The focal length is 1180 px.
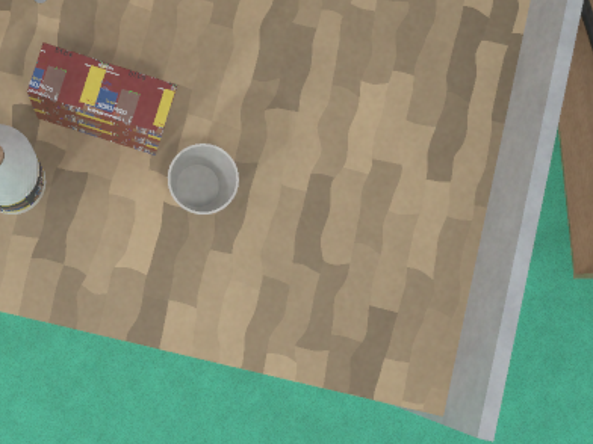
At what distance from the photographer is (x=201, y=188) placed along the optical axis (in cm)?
157.8

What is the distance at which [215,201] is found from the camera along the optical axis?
155.8cm

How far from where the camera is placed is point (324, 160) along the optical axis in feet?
5.285

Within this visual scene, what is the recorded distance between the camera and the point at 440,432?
2435 millimetres

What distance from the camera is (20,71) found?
1554 millimetres

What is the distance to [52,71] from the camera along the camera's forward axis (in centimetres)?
135.2

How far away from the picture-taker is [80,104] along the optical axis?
53.32 inches

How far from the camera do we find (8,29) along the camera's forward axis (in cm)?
155.5
